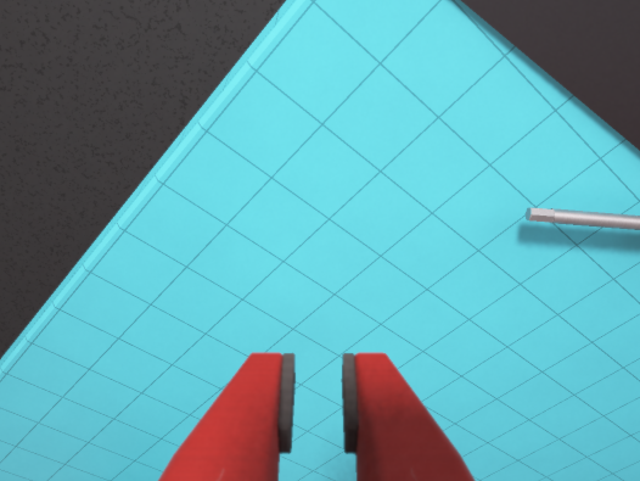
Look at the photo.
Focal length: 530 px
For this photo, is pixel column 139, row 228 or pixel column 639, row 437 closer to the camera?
pixel column 139, row 228
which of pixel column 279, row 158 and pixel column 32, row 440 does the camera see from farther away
pixel column 32, row 440
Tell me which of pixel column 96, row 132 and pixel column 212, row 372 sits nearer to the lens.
pixel column 212, row 372
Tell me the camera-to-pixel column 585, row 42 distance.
approx. 181 millimeters
